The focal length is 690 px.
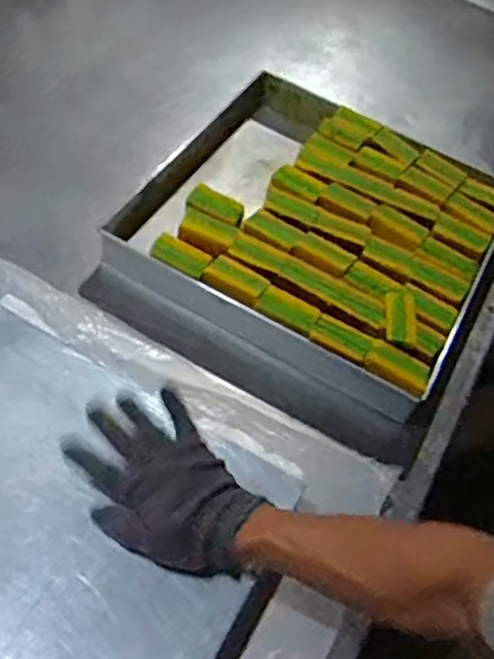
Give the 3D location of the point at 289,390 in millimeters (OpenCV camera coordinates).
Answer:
(54, 76, 884)

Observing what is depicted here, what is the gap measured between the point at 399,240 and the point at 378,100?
39.1cm

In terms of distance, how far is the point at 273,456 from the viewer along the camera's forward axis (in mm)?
794

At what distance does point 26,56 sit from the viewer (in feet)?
4.196

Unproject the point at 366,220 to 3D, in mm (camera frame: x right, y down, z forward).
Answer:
(160, -147, 928)

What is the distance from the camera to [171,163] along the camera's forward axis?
0.984 meters

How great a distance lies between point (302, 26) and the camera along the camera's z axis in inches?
53.59

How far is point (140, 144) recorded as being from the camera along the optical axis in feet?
3.862

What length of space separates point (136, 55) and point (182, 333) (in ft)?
2.298

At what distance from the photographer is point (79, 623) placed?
603 mm

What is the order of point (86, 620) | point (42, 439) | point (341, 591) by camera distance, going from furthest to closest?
point (42, 439), point (86, 620), point (341, 591)

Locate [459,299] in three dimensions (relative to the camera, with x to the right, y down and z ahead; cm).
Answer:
(26.5, -3.7, 86.8)

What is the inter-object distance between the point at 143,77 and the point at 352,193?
0.567 meters

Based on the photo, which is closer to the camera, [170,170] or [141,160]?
[170,170]

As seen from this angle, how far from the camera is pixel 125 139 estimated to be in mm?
1205

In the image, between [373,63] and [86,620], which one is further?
[373,63]

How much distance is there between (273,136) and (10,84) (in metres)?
0.558

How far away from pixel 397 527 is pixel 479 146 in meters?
0.878

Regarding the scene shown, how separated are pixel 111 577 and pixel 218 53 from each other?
103.7cm

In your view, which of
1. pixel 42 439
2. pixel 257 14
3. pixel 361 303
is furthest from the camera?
pixel 257 14

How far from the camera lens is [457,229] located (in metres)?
0.940

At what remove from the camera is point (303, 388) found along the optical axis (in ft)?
2.858
